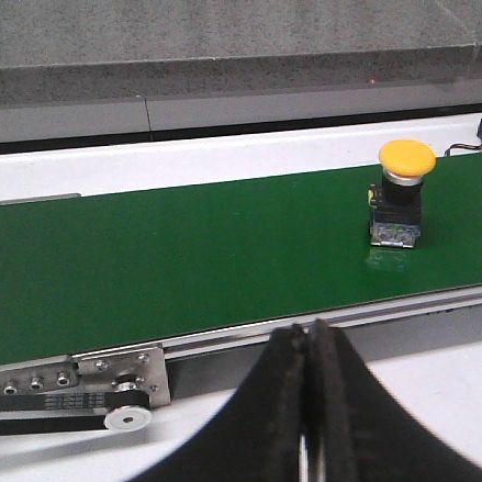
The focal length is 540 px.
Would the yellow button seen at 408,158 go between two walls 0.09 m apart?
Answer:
yes
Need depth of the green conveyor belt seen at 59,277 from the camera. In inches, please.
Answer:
14.3 in
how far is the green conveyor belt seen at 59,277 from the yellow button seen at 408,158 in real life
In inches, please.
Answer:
9.7 in
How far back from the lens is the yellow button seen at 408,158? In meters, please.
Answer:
0.359 m
